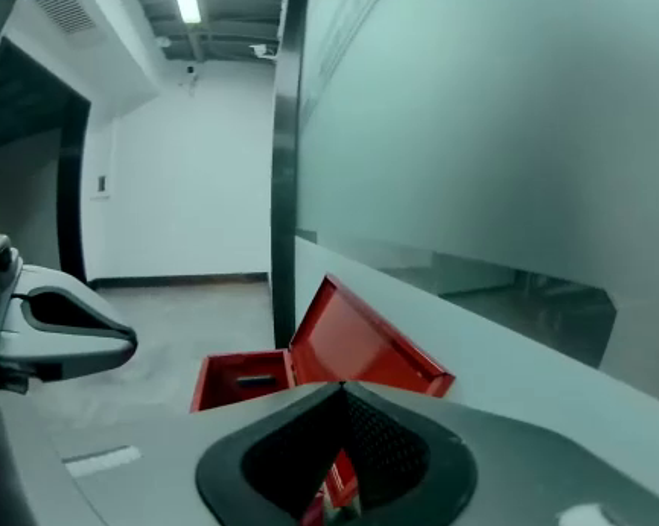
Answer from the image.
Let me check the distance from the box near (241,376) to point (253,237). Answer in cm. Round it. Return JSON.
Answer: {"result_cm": 298}
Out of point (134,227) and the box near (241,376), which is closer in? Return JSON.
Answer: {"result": "box near (241,376)"}
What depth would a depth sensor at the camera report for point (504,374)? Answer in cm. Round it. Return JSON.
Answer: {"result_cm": 14}
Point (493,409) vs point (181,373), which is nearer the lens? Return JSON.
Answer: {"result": "point (493,409)"}
